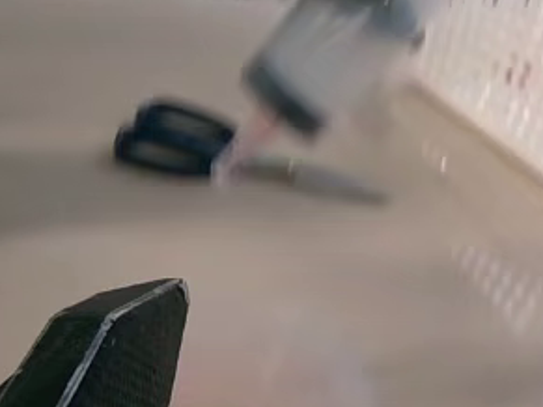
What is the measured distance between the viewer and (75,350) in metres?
0.073

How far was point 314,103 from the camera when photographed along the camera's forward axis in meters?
0.341

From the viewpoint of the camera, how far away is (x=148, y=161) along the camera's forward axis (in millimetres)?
438

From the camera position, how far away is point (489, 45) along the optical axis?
54.2 centimetres

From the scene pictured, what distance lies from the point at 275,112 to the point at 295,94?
0.047 ft

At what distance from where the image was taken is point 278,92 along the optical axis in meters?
0.338

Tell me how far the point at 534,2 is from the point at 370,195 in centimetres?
18.1

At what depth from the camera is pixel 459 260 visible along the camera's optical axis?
0.425 metres

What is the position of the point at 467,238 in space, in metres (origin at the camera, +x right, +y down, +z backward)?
(0.122, 0.021, -0.446)

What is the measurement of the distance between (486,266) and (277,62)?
181mm

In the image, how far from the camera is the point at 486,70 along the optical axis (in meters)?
0.550

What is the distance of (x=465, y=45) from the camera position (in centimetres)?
56.1

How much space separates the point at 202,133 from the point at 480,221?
0.184m

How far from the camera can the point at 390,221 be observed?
1.464ft

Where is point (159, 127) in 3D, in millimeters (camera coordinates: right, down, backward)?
(-66, -44, -456)

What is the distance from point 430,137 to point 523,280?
164mm

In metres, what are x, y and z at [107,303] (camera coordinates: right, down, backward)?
(-0.019, 0.012, -0.085)
